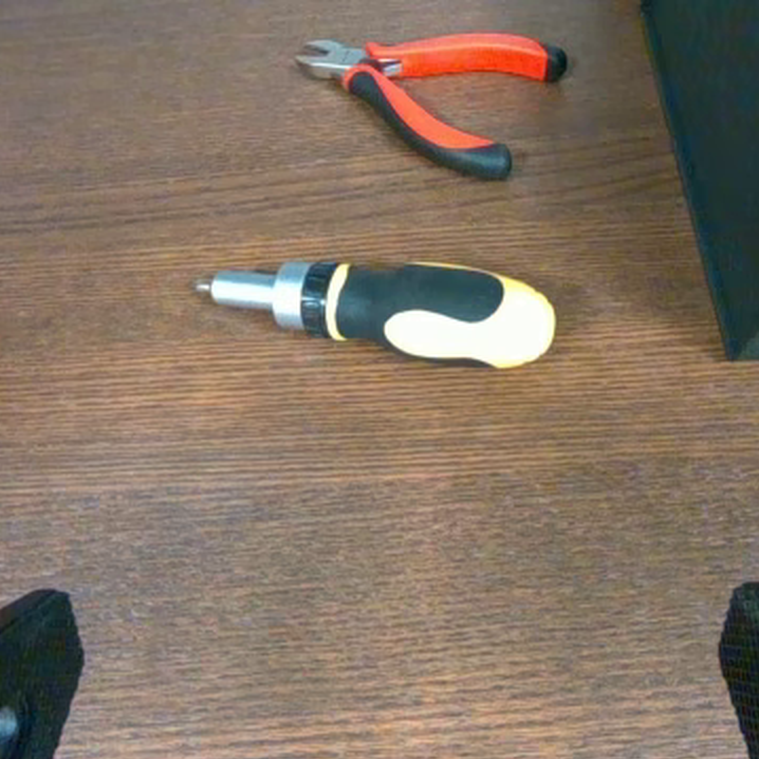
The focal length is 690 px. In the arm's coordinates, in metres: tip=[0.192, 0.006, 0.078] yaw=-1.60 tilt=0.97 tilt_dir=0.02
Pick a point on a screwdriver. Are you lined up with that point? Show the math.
Screwdriver: pixel (392, 311)
Spot straight below the gripper: (426, 691)
Gap right in the image ≈ -0.009 m
Gap up in the image ≈ 0.100 m
Image right, in the arm's axes = (cos(yaw), sin(yaw)) = (cos(-1.60), sin(-1.60)) = (-0.029, -1.000)
Image up, in the arm's axes = (-sin(yaw), cos(yaw)) = (1.000, -0.029)
Move = gap right × image right + gap up × image up = -0.009 × (-0.029, -1.000) + 0.100 × (1.000, -0.029) = (0.100, 0.006) m
Target = tip + move = (0.192, 0.006) + (0.100, 0.006) = (0.292, 0.012) m
Length of the move = √(0.100² + 0.006²) = 0.100 m
Lined up (within 0.02 m)? 0.100 ≥ 0.02, so no
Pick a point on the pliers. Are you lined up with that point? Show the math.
Pliers: pixel (468, 58)
Spot straight below the gripper: (426, 691)
Gap right in the image ≈ 0.019 m
Gap up in the image ≈ 0.238 m
Image right, in the arm's axes = (cos(yaw), sin(yaw)) = (cos(-1.60), sin(-1.60)) = (-0.029, -1.000)
Image up, in the arm's axes = (-sin(yaw), cos(yaw)) = (1.000, -0.029)
Move = gap right × image right + gap up × image up = 0.019 × (-0.029, -1.000) + 0.238 × (1.000, -0.029) = (0.237, -0.026) m
Target = tip + move = (0.192, 0.006) + (0.237, -0.026) = (0.429, -0.020) m
Length of the move = √(0.237² + (-0.026)²) = 0.238 m
Lined up (within 0.02 m)? 0.238 ≥ 0.02, so no
